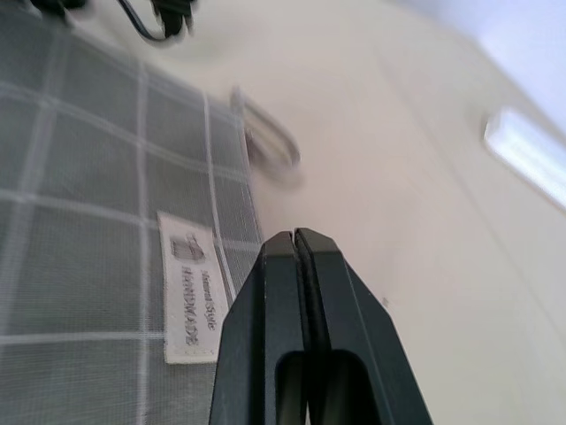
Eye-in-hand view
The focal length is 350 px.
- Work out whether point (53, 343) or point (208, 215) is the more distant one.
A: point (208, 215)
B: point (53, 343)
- A
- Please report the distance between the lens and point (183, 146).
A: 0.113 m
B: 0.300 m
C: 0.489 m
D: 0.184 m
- D
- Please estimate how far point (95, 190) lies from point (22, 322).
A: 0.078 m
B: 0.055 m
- B
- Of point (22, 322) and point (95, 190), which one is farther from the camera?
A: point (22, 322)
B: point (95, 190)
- B
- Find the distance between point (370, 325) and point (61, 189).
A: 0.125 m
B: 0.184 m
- A
